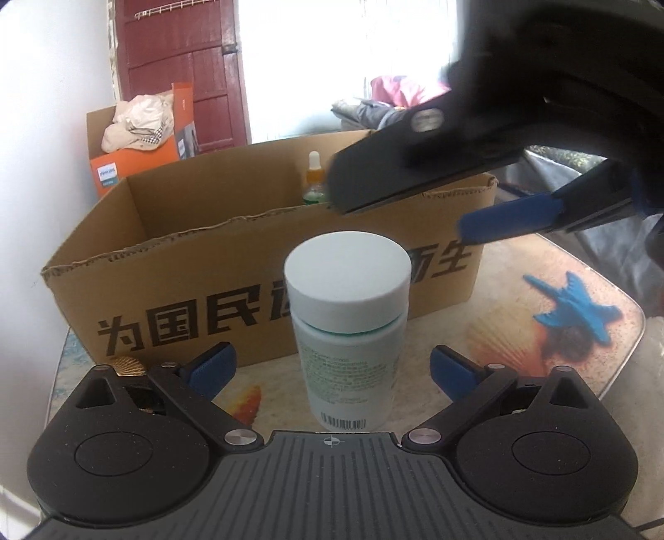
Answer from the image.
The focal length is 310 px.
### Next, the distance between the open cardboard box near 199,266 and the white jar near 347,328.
About 9.0cm.

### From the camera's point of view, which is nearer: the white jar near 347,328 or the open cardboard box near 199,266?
The white jar.

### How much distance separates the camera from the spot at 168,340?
About 17.3cm.

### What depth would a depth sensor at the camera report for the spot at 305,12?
About 142.9cm.

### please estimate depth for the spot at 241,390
About 19.3cm.

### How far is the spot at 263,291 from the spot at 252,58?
About 193.8cm.

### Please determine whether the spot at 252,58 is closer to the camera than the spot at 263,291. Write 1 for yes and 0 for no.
0

